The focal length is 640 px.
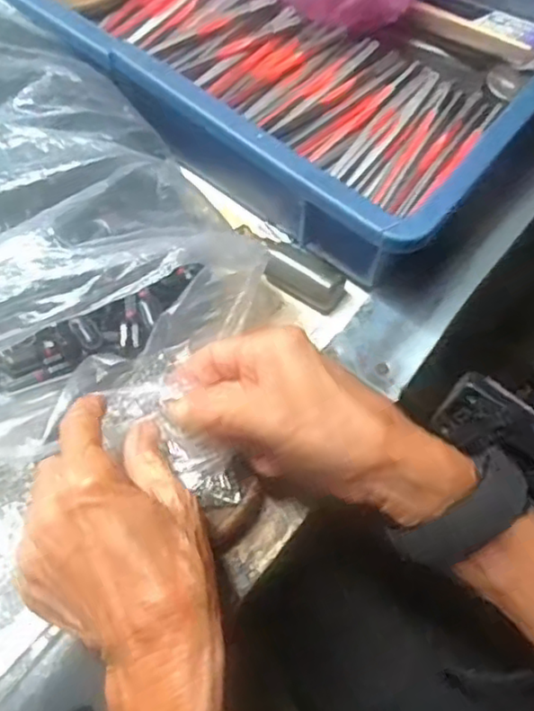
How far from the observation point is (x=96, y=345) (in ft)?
1.217

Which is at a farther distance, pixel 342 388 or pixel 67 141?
pixel 67 141

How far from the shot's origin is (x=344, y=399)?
0.863 ft

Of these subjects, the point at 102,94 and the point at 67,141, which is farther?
the point at 102,94

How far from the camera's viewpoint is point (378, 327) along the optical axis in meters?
0.396

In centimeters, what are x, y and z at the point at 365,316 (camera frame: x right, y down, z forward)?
(6.0, -2.3, 39.9)

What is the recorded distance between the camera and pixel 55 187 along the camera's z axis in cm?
37.8

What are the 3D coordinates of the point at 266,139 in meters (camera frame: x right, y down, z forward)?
(-0.001, -0.119, 0.365)

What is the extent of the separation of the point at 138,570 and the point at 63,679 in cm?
9.5

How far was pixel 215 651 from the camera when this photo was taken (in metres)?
0.233

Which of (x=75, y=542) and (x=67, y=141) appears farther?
(x=67, y=141)

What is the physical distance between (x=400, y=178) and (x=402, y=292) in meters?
0.068

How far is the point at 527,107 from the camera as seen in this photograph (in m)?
0.380

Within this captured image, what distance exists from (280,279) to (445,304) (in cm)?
10.2

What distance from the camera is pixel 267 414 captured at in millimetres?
263

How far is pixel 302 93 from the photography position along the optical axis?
0.410m

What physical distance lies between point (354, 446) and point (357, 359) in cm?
13.0

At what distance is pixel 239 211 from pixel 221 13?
0.128m

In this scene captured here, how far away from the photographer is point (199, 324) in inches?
14.54

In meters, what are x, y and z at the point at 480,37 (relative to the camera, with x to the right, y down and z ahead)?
(0.154, -0.228, 0.483)

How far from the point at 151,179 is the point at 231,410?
0.152 m

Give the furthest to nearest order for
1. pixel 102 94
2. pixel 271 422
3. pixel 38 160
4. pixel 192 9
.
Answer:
pixel 192 9 > pixel 102 94 > pixel 38 160 > pixel 271 422

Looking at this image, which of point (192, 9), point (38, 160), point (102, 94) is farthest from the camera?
point (192, 9)
